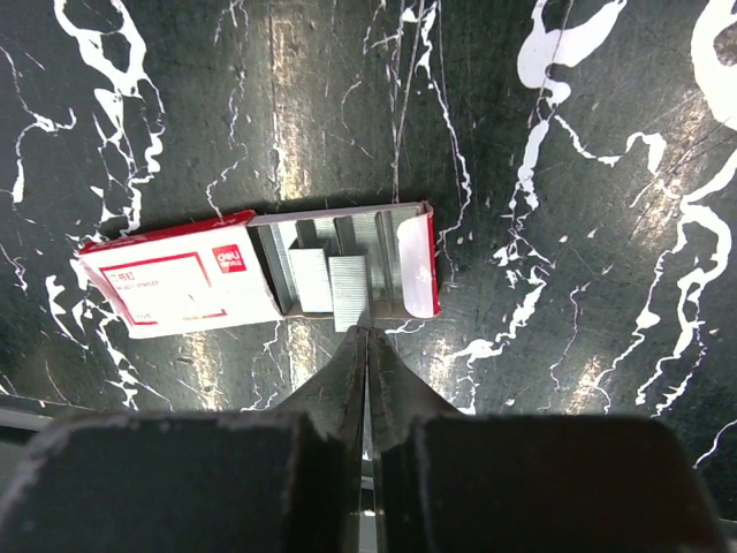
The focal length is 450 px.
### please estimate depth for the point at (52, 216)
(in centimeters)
16.9 cm

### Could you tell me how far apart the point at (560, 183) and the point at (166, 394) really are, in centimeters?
19.4 cm

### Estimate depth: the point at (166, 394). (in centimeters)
21.6 cm

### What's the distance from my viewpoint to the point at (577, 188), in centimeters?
13.2 cm

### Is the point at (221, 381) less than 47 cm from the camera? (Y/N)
Y

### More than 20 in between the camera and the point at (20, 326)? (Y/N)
N

